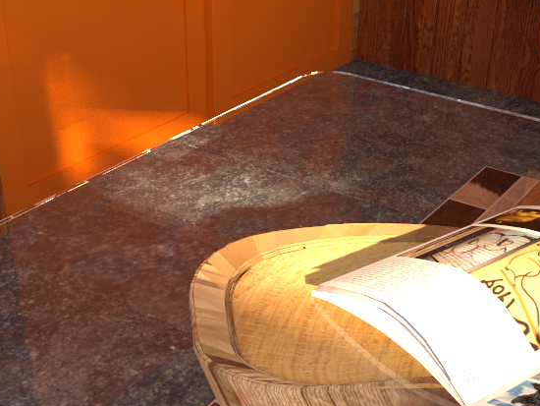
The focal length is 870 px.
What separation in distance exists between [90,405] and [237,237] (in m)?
0.30

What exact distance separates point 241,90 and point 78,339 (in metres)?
2.24

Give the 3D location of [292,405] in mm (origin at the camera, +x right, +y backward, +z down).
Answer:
(18, -717, 169)

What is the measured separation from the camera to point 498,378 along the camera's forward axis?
74cm

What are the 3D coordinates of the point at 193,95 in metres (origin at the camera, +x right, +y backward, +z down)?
(-0.24, -2.80, -0.34)

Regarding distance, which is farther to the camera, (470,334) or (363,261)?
(363,261)

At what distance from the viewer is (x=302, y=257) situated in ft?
3.06

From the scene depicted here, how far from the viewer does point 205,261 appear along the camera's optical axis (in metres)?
0.92

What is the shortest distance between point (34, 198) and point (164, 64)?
0.59 metres

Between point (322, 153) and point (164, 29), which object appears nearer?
point (322, 153)

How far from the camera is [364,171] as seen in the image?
3.69 feet

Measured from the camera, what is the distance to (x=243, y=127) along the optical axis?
1.25 meters

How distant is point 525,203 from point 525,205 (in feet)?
0.18

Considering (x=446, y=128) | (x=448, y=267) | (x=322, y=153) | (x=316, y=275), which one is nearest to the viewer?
(x=448, y=267)

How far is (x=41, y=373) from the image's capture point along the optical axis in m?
0.75

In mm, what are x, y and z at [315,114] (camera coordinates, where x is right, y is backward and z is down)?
(68, -1297, -130)

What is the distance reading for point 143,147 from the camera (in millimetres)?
2663

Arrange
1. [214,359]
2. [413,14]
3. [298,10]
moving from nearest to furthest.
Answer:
1. [214,359]
2. [298,10]
3. [413,14]

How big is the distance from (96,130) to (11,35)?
41 centimetres

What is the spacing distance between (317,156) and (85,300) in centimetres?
42

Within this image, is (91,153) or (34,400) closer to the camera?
(34,400)

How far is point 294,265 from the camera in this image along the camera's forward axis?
0.91 m

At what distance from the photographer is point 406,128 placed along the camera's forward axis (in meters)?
1.26
